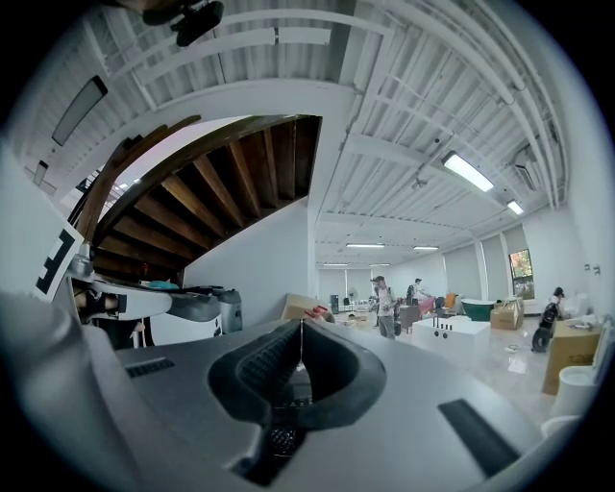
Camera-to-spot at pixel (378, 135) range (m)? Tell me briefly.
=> Around 1.15 meters.
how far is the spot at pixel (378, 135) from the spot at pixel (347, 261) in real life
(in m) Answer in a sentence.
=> It's about 4.35 meters.
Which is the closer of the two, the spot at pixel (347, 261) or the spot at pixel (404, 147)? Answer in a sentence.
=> The spot at pixel (404, 147) is in front.
